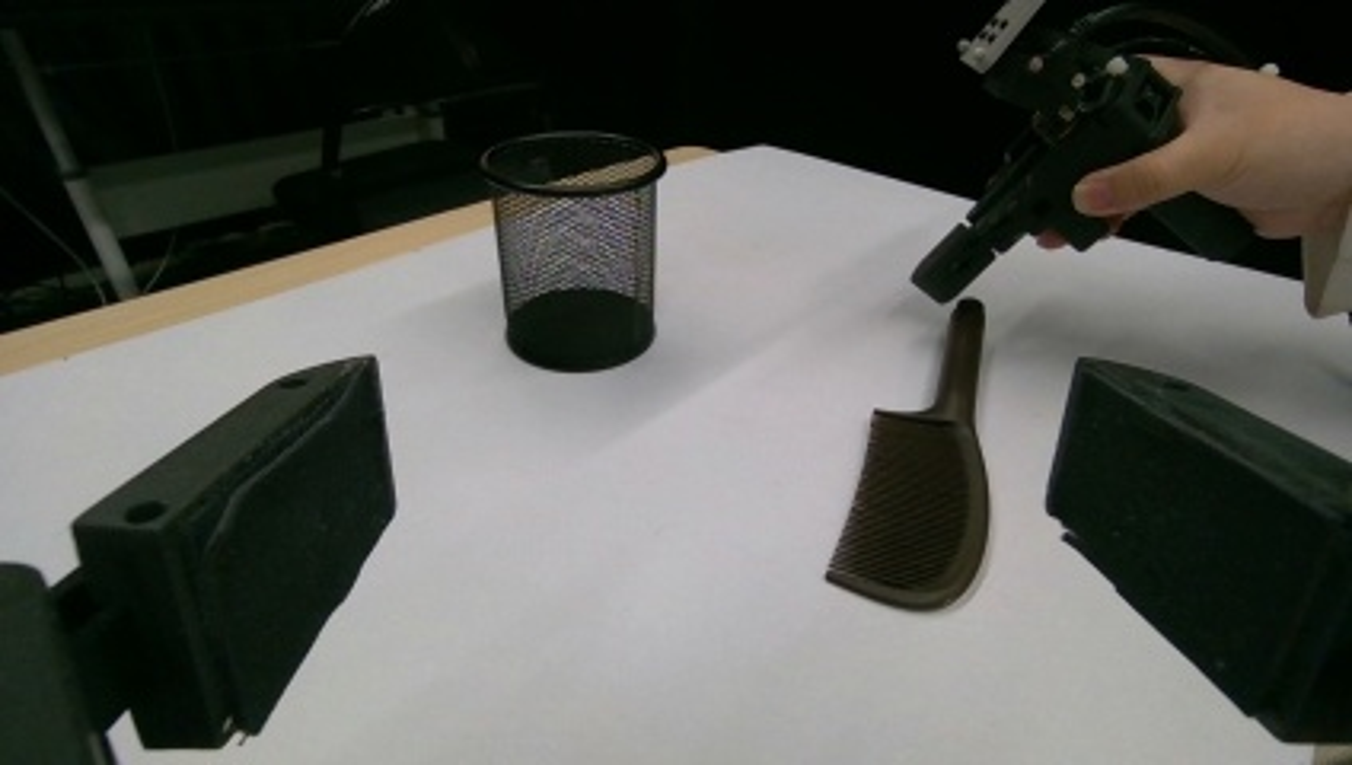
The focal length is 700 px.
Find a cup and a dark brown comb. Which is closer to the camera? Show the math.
Cup: at (569, 282), depth ≈ 33.0 cm
Dark brown comb: at (907, 556), depth ≈ 25.7 cm
Depths: 25.7 < 33.0
Closer: dark brown comb
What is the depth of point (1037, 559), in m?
0.26
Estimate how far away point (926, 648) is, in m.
0.23
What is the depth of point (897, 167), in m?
1.34
